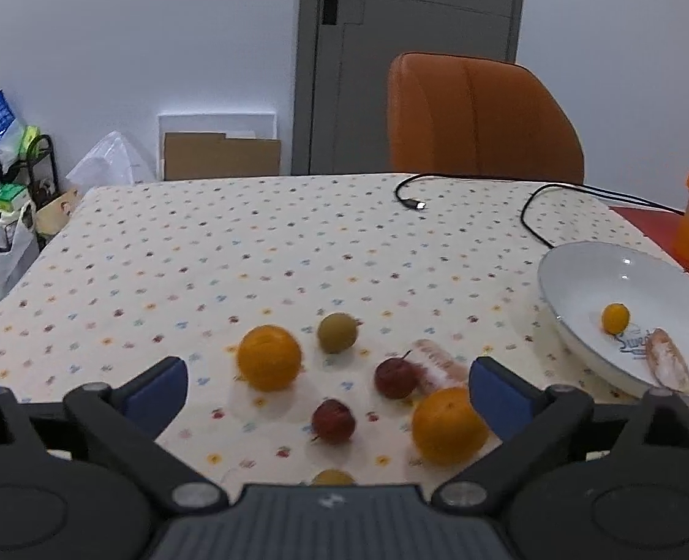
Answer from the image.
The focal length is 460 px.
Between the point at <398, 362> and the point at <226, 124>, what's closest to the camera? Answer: point at <398, 362>
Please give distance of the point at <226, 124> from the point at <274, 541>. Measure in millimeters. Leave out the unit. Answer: 1726
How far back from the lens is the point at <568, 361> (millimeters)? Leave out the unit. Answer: 303
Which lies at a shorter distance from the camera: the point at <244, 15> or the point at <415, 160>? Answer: point at <415, 160>
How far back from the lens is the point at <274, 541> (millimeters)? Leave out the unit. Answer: 52
